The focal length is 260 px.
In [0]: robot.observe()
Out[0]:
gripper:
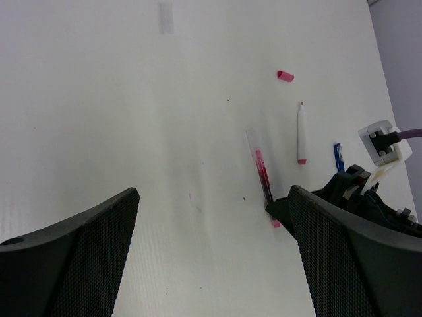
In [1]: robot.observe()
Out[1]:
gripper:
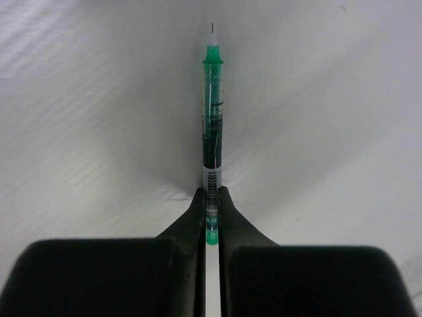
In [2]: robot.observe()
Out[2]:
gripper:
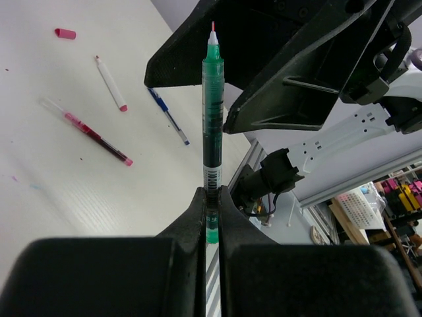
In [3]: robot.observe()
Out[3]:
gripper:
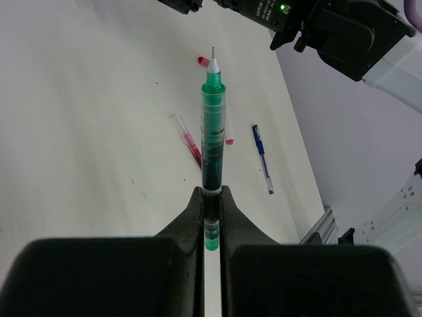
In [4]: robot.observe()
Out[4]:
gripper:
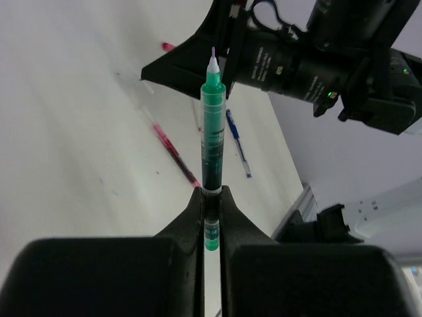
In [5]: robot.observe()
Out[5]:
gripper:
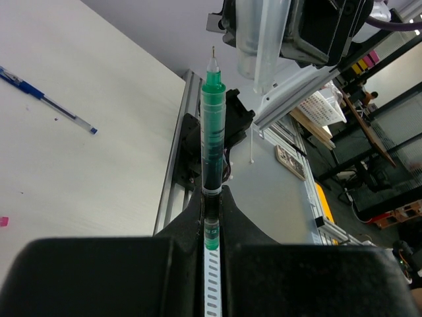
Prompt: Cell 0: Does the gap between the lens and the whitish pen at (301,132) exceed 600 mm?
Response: No.

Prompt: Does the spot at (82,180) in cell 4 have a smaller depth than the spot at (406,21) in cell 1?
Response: No.

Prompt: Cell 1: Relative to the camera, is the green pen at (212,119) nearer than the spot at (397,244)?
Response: Yes.

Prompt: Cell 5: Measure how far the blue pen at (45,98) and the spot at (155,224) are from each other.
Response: 241 mm.

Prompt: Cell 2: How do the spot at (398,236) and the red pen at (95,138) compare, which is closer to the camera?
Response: The red pen at (95,138).

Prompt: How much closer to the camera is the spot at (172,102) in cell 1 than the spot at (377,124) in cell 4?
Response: 129 mm.

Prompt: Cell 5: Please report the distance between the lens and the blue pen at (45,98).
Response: 367 mm.

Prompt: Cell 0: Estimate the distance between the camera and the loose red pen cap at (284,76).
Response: 435 mm.

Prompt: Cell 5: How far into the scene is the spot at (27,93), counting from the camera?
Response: 355 mm.

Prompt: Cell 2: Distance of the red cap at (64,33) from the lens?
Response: 409 mm.

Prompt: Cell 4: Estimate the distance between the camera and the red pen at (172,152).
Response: 371 mm.

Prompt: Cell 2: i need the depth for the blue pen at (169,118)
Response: 543 mm.

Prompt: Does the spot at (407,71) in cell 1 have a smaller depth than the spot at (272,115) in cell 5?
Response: Yes.

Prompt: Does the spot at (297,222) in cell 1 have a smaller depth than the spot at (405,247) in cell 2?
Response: Yes.

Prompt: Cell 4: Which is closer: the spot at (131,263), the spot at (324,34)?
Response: The spot at (131,263).

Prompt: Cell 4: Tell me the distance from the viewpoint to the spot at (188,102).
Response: 441 mm.

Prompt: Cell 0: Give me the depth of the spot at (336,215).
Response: 98 mm.

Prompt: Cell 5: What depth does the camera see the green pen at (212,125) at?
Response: 102 mm.

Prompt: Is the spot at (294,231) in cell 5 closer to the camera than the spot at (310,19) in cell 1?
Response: No.

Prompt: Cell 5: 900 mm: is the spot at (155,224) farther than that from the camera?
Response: No.

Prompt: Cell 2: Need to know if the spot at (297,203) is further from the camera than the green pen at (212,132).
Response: Yes.

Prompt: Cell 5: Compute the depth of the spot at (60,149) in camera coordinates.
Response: 347 mm.

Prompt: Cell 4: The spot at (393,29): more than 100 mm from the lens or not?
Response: Yes.

